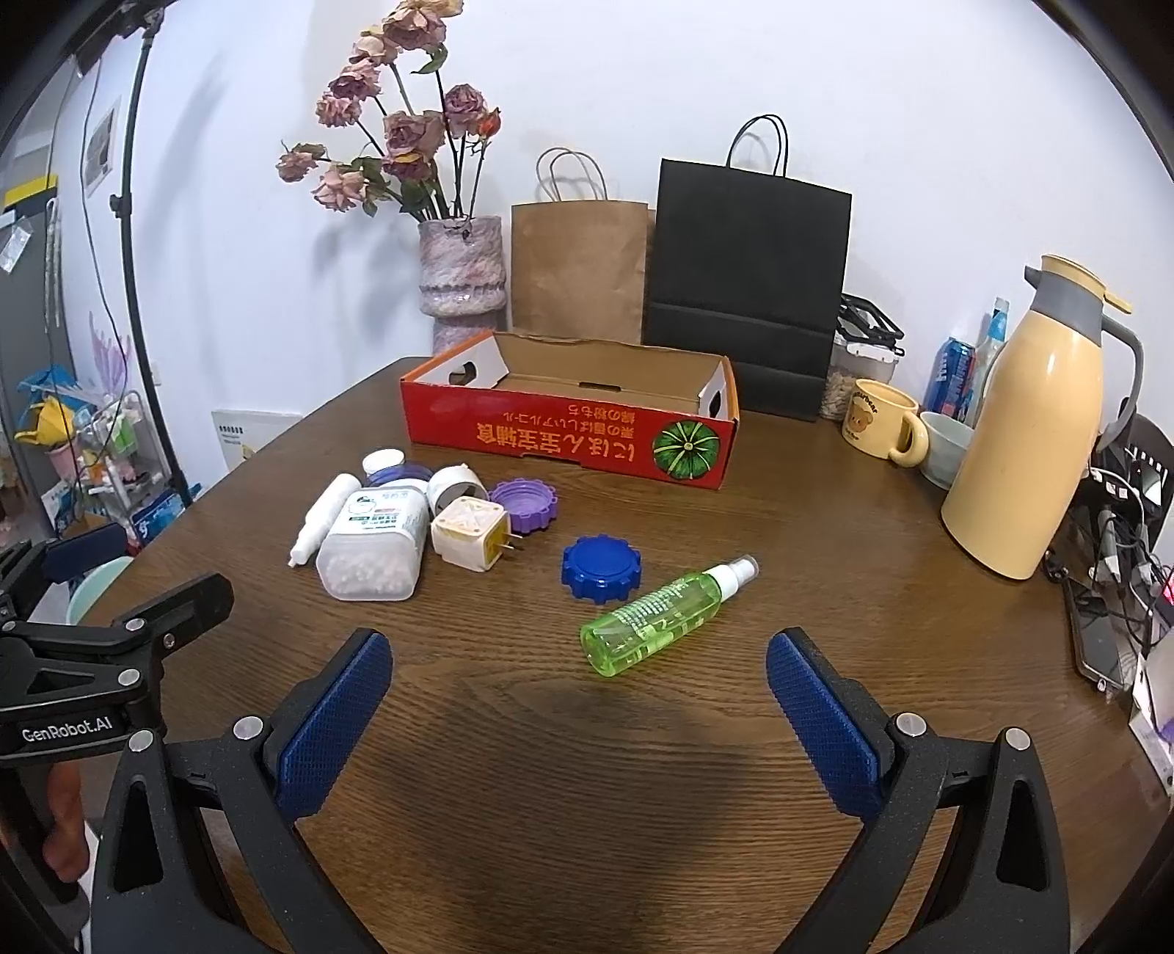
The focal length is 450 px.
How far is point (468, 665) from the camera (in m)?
0.24
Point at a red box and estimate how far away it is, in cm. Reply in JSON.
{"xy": [601, 405], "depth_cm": 37.9}
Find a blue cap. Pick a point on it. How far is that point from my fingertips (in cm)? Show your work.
Where the fingertips would meet: pixel (584, 622), depth ≈ 12.9 cm
Blue cap: pixel (601, 568), depth ≈ 28.5 cm
Forward = object depth − fingertip depth = 28.5 − 12.9 = 15.6 cm
Right of the fingertips ≈ 1.2 cm
Down from the fingertips ≈ 0.8 cm
Straight-line distance = √(forward² + right² + down²) = √(15.6² + 1.2² + 0.8²) = 15.7 cm
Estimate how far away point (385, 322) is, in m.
0.74
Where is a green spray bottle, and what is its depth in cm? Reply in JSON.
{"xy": [650, 624], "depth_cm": 23.2}
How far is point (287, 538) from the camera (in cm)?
31.7
